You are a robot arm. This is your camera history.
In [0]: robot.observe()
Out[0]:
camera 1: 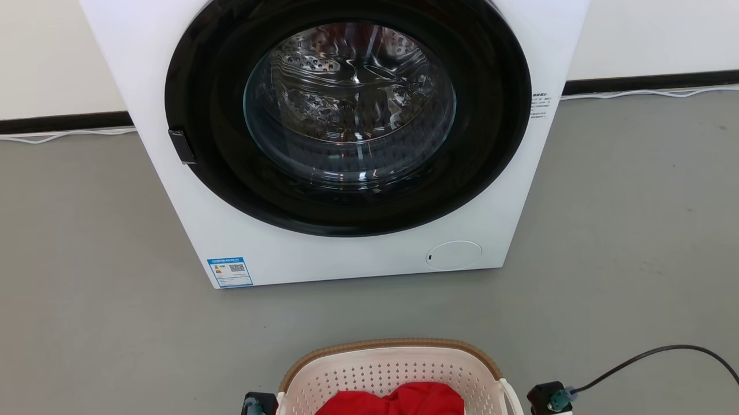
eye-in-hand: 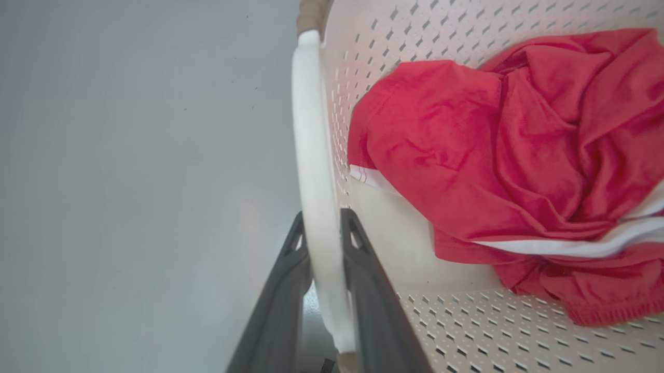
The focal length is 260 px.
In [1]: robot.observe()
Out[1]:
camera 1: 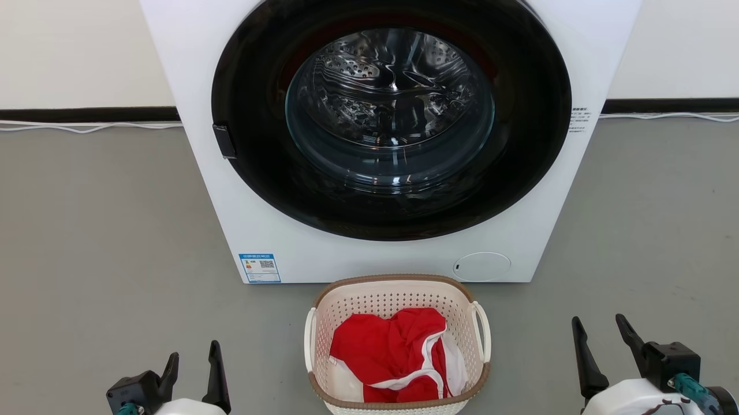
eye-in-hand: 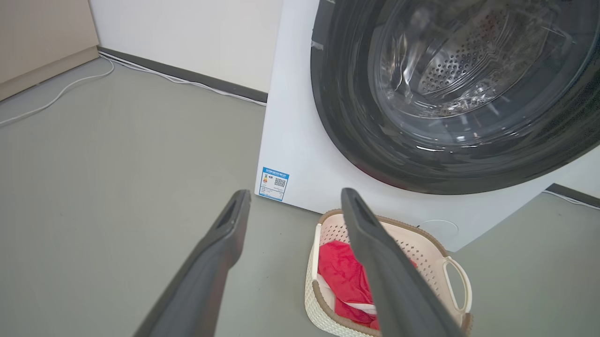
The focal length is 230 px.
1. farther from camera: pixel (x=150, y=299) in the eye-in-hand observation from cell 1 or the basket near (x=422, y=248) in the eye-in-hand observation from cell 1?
In terms of distance to the camera, between pixel (x=150, y=299) in the eye-in-hand observation from cell 1 and the basket near (x=422, y=248) in the eye-in-hand observation from cell 1 the larger belongs to the basket near (x=422, y=248) in the eye-in-hand observation from cell 1.
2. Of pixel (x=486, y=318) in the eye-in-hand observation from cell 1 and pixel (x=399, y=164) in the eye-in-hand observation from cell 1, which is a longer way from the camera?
Ranking pixel (x=486, y=318) in the eye-in-hand observation from cell 1 and pixel (x=399, y=164) in the eye-in-hand observation from cell 1 by depth, the farther comes out as pixel (x=486, y=318) in the eye-in-hand observation from cell 1.
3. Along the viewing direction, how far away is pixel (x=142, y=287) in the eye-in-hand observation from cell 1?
Pixel (x=142, y=287) in the eye-in-hand observation from cell 1 has a depth from the camera of 45.3 centimetres.
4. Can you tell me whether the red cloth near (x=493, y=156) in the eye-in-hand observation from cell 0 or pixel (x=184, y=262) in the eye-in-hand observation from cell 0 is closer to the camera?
Between the red cloth near (x=493, y=156) in the eye-in-hand observation from cell 0 and pixel (x=184, y=262) in the eye-in-hand observation from cell 0, the one more in the foreground is the red cloth near (x=493, y=156) in the eye-in-hand observation from cell 0.
